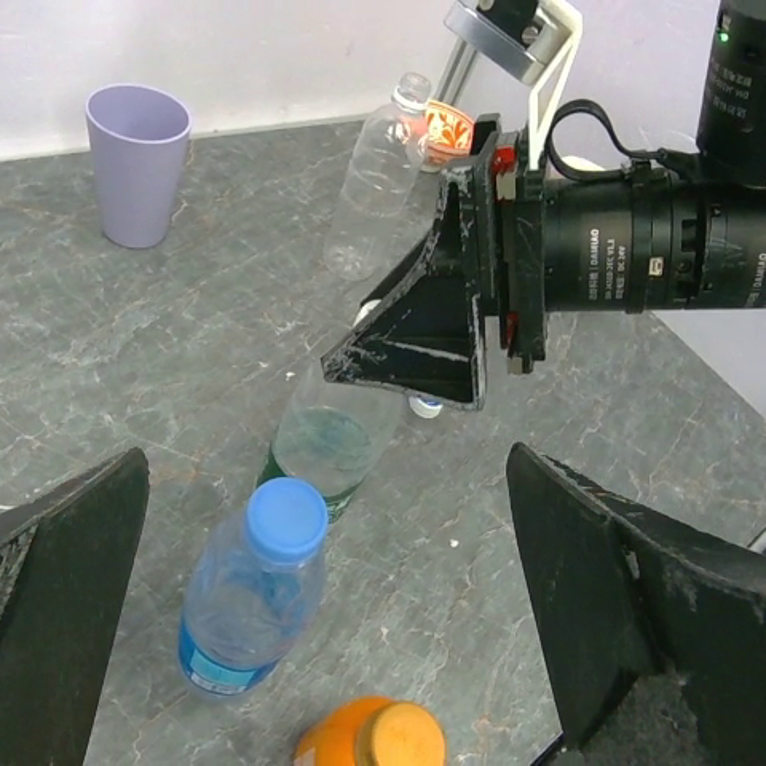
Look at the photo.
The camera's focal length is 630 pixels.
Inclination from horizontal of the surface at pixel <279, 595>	80°
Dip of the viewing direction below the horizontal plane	47°
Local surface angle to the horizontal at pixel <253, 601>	82°
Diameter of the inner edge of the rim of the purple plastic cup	8.0 centimeters
